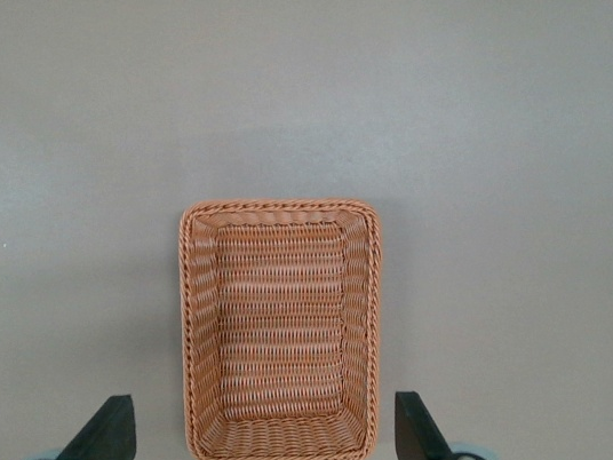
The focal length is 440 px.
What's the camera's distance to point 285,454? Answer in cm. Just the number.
55.7
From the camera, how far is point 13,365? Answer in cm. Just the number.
57.9
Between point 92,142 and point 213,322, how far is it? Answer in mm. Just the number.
280
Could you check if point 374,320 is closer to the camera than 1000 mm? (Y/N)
Y.
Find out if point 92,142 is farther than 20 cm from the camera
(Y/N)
Y.
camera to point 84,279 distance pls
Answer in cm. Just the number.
57.5
